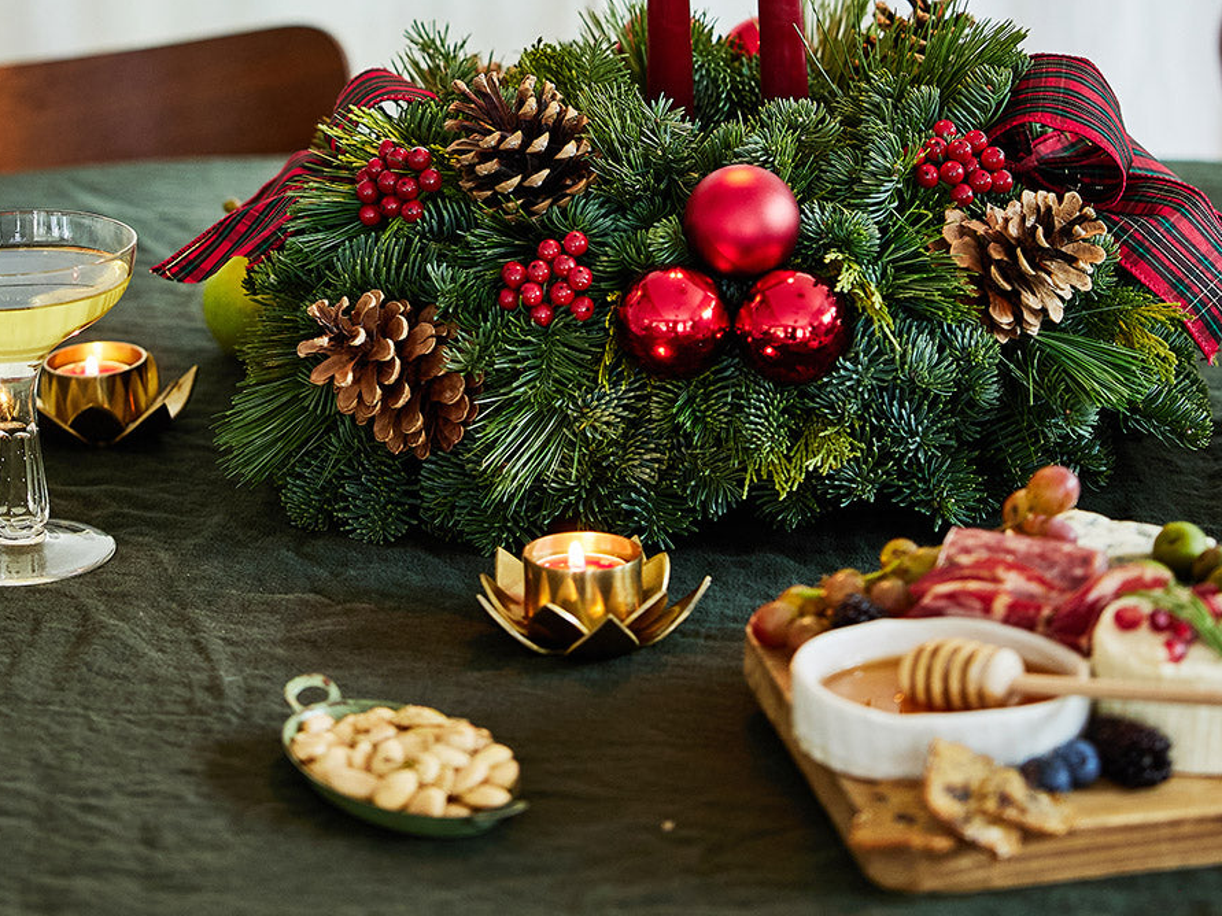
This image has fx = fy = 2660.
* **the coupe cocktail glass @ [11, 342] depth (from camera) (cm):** 107.0
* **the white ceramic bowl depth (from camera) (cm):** 86.0
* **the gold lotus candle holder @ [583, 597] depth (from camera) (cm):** 99.2
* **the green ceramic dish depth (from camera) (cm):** 88.2
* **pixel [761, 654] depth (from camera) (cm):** 94.5
